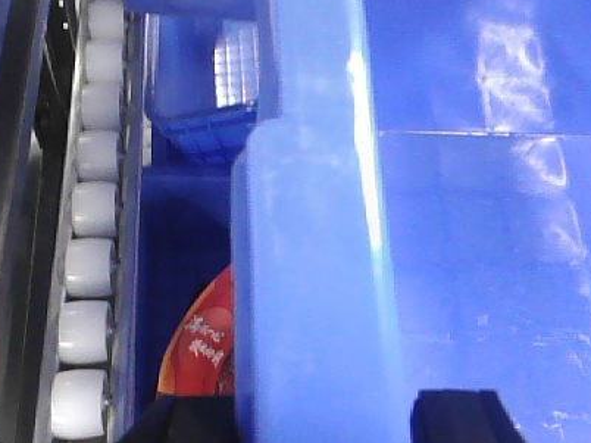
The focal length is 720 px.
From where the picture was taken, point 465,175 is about 13 in away.
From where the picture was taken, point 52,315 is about 15 in away.
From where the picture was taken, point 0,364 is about 15 in away.
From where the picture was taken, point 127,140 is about 18 in away.
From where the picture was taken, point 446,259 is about 12 in away.
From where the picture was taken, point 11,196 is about 17 in away.
